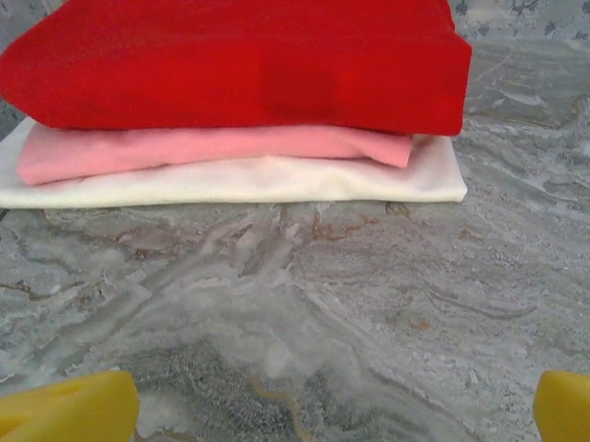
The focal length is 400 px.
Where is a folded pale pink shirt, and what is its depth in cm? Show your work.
Location: (202, 147)
Edge pixels: (21, 153), (409, 153)
Size in the image = 409 − 21 = 388 px
Actual size ≈ 22.4 cm
Depth = focal length × actual size ÷ size in the image = 400 × 22.4 ÷ 388 = 23.1 cm
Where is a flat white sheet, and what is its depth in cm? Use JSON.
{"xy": [253, 182], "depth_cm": 22.7}
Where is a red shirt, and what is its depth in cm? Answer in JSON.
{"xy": [243, 61], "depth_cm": 19.6}
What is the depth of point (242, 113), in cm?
21.1
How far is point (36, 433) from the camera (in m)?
0.065
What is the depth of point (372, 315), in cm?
18.5
